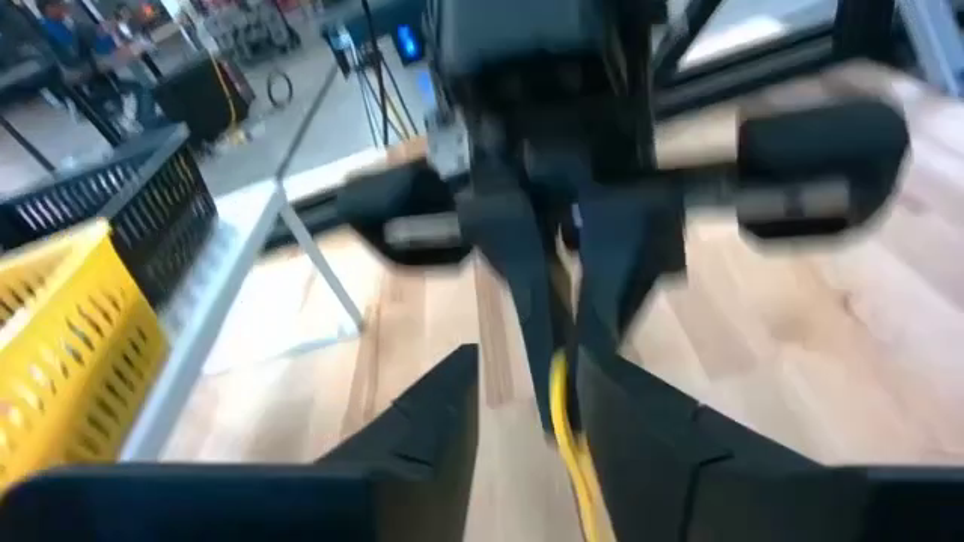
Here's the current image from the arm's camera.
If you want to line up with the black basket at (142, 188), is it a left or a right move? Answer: Left.
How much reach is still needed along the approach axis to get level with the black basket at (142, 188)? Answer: About 15.5cm.
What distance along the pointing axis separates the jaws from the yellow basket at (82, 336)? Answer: About 5.6cm.
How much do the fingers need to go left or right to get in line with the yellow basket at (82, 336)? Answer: Left 15.4cm.
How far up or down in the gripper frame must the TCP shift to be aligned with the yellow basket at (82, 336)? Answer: Down 2.3cm.
